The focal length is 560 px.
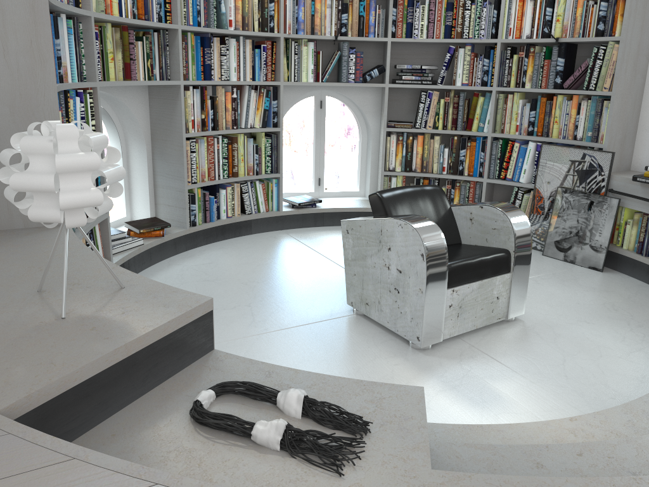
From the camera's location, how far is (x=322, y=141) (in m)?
5.39

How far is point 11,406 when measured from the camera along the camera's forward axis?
3.81 feet

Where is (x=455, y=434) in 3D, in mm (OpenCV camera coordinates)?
(452, 718, 1940)

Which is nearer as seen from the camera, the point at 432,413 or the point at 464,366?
the point at 432,413

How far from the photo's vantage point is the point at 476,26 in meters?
4.64

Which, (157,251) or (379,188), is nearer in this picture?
(157,251)

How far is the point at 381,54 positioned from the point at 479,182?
4.80ft

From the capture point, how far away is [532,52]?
449cm

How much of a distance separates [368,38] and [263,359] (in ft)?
10.2

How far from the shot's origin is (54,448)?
1.03m

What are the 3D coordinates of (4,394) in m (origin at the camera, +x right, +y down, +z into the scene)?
(-0.68, 0.36, 1.19)

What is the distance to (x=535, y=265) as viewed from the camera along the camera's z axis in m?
4.24

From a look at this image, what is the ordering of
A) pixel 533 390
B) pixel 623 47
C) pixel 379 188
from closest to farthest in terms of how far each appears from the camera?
pixel 533 390 → pixel 623 47 → pixel 379 188

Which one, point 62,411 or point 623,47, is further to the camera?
point 623,47

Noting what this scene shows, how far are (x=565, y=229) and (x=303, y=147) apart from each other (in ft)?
91.6

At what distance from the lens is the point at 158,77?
3953 mm

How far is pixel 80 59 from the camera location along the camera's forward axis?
3125mm

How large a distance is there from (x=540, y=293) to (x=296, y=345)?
1761 mm

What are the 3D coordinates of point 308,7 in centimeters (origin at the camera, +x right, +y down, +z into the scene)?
(-13, -180, 462)

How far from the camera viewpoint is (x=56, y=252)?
210 centimetres

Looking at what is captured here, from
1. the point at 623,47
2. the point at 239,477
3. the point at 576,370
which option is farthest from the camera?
the point at 623,47

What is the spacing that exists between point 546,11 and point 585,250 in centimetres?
179

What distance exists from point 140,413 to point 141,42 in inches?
117
